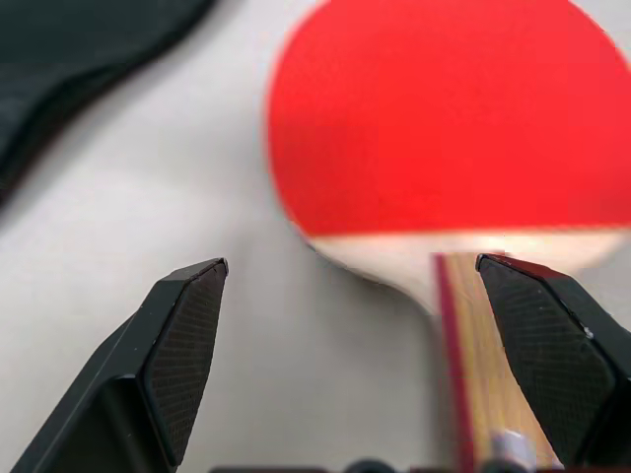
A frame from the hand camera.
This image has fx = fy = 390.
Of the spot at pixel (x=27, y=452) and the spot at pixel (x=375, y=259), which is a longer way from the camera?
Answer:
the spot at pixel (x=375, y=259)
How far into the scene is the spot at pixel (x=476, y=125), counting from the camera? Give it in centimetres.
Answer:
13.4 centimetres
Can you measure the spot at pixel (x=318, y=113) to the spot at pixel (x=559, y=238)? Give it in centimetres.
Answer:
9.0 centimetres
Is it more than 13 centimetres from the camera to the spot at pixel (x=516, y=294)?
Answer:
no
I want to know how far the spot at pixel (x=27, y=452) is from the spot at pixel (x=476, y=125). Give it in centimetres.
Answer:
14.3 centimetres
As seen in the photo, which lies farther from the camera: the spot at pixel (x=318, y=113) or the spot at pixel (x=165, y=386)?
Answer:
the spot at pixel (x=318, y=113)
